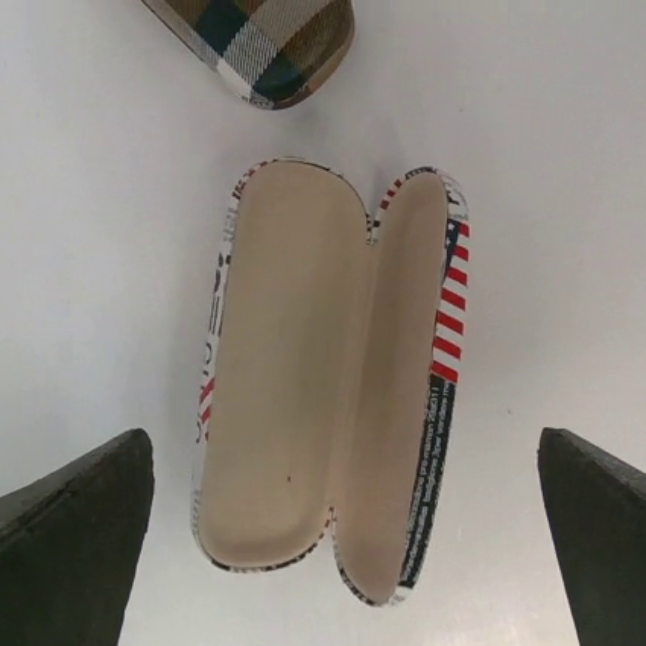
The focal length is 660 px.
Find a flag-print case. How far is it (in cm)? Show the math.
Location: (338, 303)
Edges: (308, 553), (354, 190)
Apparent size = √((354 − 308)² + (553 − 190)²) = 366 px
Actual size ≈ 14.9 cm
Depth = focal length × actual size ÷ apparent size = 660 × 14.9 ÷ 366 = 26.9 cm
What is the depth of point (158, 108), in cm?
29.7
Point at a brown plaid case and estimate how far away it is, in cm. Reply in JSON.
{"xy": [271, 41], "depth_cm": 24.8}
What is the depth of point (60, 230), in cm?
31.0
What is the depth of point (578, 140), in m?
0.26
